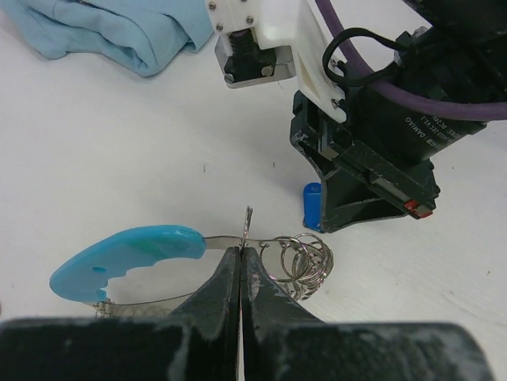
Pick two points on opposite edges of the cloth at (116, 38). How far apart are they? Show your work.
True size ~ 20.3 cm
Opposite edges: (25, 38), (208, 38)
Size in pixels = 208 - 25 = 183 px
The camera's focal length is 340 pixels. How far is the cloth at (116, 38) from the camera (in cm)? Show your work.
Distance from the camera = focal length * true size / size in pixels = 340 * 20.3 / 183 = 37.7 cm
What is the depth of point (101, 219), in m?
0.304
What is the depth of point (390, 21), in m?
0.425
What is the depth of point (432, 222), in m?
0.306
